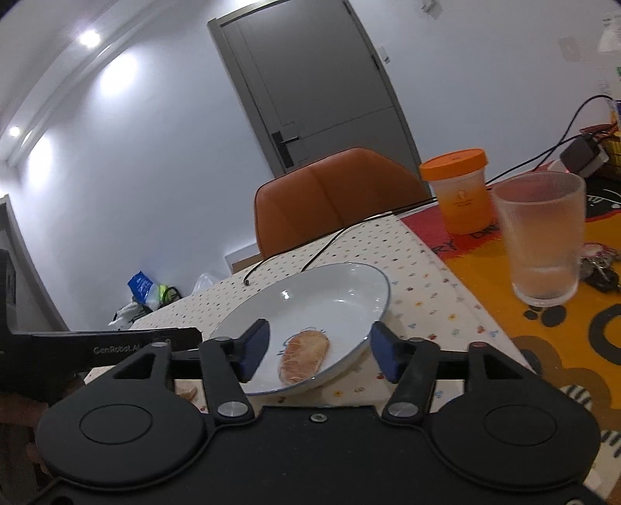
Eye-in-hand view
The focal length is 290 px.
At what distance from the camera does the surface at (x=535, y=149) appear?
Roughly 25.0 inches.
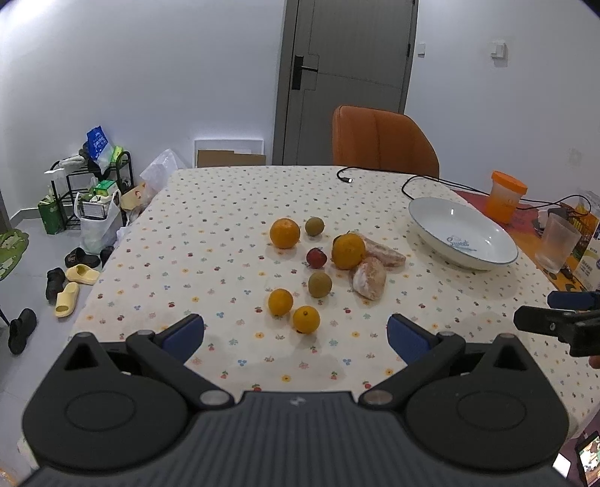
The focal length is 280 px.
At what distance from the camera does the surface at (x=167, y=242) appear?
Roughly 13.7 inches.
